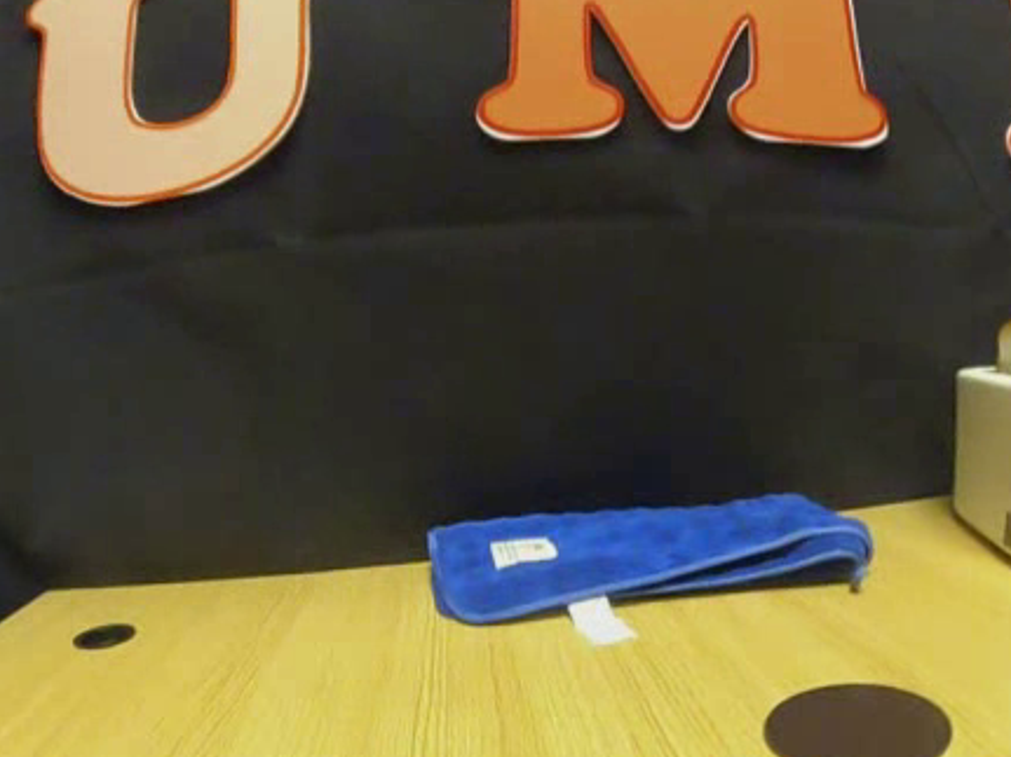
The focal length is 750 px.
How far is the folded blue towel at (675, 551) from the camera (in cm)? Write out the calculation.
Actual span ≈ 34.7 cm
Edges: (433, 577), (869, 532)
Span in the image = √((869 - 433)² + (577 - 532)²) = 438 px
Depth = focal length · actual span / span in the image = 750 · 34.7 / 438 = 59.4 cm
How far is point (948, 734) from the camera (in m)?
0.32
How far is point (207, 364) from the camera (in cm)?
58.9
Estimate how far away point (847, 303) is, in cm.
59.4
